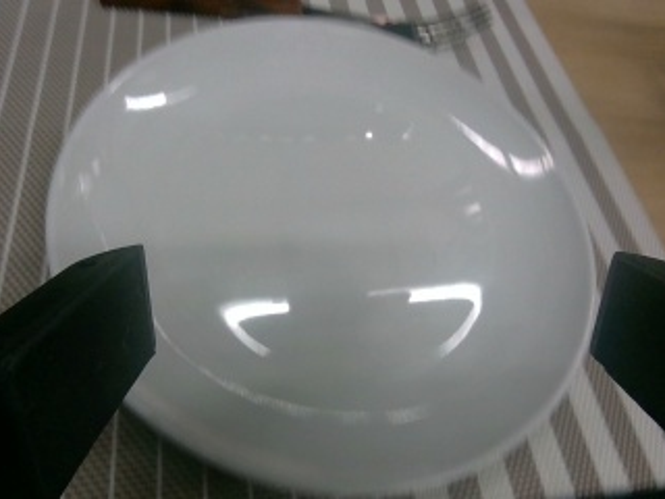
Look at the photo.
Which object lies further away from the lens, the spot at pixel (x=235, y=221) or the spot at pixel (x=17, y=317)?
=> spot at pixel (x=235, y=221)
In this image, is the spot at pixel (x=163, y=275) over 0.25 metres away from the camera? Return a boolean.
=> False
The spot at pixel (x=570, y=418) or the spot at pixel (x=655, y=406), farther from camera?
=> spot at pixel (x=570, y=418)
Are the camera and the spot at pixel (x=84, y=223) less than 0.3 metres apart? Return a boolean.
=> True
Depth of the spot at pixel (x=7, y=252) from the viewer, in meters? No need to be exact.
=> 0.15
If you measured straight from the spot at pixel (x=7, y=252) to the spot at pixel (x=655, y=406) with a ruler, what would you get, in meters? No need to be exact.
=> 0.18
